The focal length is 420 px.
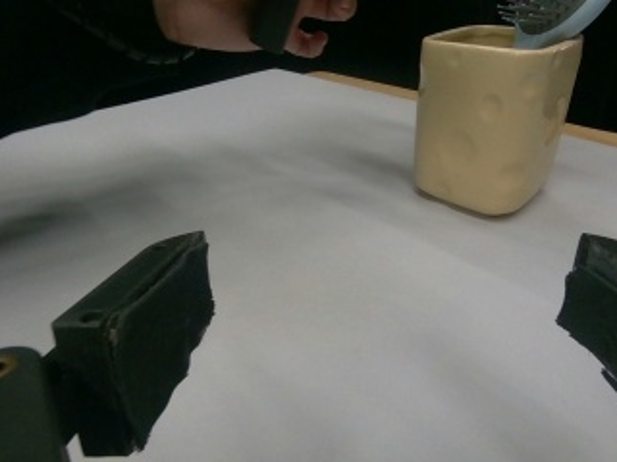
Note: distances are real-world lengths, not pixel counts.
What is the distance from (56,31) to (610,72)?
1.70 meters

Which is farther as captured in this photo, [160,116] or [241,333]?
[160,116]

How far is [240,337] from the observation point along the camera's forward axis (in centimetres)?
21.2

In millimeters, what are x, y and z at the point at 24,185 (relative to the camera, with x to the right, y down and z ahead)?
(-246, -39, 384)

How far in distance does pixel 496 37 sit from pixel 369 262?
190 millimetres

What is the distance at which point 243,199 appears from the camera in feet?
1.09

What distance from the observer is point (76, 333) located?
2.51 inches

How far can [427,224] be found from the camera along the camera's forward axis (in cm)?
28.4

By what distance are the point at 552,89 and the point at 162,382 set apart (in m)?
0.26

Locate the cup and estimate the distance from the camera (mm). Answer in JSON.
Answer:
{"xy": [494, 116], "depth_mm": 241}

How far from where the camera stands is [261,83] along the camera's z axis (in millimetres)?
626

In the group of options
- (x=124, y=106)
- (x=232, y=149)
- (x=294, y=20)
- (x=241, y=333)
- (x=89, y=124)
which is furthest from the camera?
(x=124, y=106)

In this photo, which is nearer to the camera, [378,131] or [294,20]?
[294,20]

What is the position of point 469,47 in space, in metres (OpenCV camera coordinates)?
(0.093, -0.107, 0.234)

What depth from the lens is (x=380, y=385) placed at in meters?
0.18

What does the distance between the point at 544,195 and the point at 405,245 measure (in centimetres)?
13.0

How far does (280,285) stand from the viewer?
9.56 inches

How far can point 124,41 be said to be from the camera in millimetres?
273
